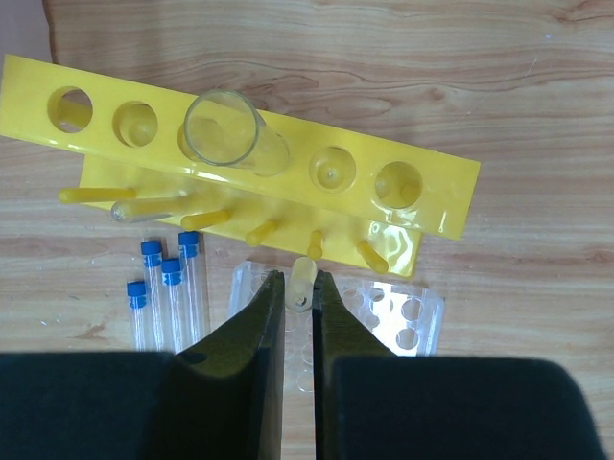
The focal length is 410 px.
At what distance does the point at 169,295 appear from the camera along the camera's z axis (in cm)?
29.4

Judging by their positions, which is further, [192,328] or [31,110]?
[192,328]

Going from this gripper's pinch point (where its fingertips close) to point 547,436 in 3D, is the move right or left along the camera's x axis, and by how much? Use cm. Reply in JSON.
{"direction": "right", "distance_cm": 1.9}

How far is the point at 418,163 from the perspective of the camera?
0.624ft

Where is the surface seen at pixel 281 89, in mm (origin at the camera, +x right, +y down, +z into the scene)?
(-17, -95, 279)

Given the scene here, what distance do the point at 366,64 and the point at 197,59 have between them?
11.5cm

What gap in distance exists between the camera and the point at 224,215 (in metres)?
0.268

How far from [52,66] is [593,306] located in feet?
1.170

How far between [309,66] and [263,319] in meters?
0.223

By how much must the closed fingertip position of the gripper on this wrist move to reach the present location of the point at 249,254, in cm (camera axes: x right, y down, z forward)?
(-3.8, -0.2, 14.1)

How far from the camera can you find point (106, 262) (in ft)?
0.969

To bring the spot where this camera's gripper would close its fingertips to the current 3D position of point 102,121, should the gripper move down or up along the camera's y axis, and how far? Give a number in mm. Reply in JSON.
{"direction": "up", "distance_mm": 70}

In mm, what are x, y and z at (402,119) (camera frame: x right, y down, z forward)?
(65, -75, 276)

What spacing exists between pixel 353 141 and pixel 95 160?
181 millimetres

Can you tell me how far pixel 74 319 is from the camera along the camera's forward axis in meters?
0.300

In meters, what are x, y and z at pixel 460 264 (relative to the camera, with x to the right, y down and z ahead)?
(0.107, 0.024, 0.283)

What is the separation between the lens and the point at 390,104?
27.6 centimetres

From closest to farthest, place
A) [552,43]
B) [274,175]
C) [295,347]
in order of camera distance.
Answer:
[295,347] < [274,175] < [552,43]

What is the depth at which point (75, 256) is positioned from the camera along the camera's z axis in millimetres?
296

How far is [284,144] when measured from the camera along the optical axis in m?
0.188

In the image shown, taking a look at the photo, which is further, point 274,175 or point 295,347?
point 274,175

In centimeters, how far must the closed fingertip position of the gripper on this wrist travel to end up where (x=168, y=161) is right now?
9.5

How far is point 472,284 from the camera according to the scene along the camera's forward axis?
0.932ft

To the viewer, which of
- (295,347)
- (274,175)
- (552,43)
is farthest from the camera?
(552,43)

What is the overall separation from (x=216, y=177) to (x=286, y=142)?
0.038m

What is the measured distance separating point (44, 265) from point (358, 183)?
241mm

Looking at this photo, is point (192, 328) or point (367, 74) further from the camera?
point (192, 328)
